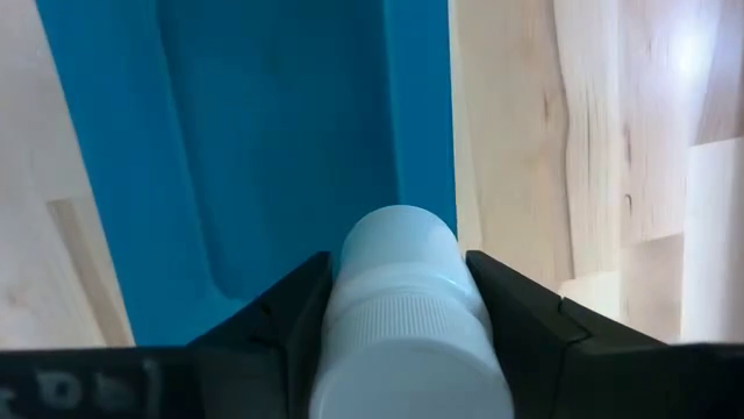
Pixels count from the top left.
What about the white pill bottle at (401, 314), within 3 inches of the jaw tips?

Yes

